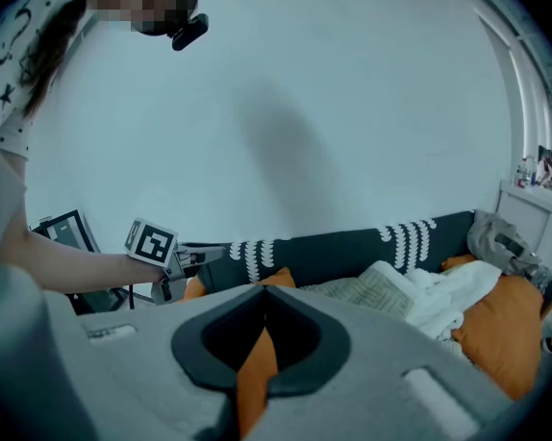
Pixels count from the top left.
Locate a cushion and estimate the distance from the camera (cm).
(278, 279), 46.6 centimetres
